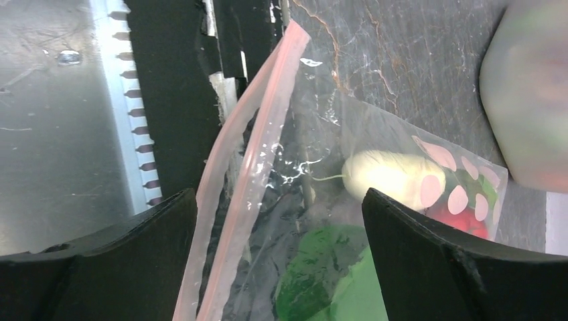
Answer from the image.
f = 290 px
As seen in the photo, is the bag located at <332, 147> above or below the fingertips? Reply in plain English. The bag located at <332, 147> appears above the fingertips in the photo.
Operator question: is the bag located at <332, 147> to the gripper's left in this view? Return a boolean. false
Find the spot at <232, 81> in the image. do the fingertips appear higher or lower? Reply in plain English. In the image, the fingertips appear lower than the spot at <232, 81>.
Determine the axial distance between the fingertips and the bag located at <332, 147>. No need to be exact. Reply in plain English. Around 9 cm forward.
